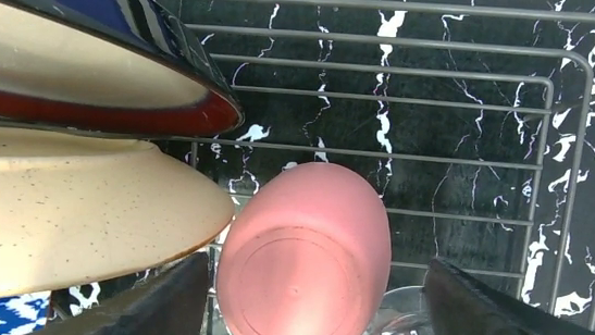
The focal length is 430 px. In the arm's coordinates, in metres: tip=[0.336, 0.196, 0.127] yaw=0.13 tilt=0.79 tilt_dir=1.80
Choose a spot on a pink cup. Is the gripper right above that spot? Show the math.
Pink cup: pixel (304, 261)
Spot straight below the gripper: (313, 266)
Offset right in the image: about -0.001 m
Offset up in the image: about 0.004 m
Image right, in the arm's axes = (cos(yaw), sin(yaw)) = (cos(0.13), sin(0.13)) = (0.992, 0.130)
Image up, in the arm's axes = (-sin(yaw), cos(yaw)) = (-0.130, 0.992)
Move = offset right * image right + offset up * image up = -0.001 * (0.992, 0.130) + 0.004 * (-0.130, 0.992) = (-0.002, 0.004) m
New position = tip + move = (0.336, 0.196) + (-0.002, 0.004) = (0.334, 0.200) m
Length of the move = sqrt((-0.002)^2 + 0.004^2) = 0.004 m
Lined up (within 0.02 m)? 0.004 < 0.02, so yes
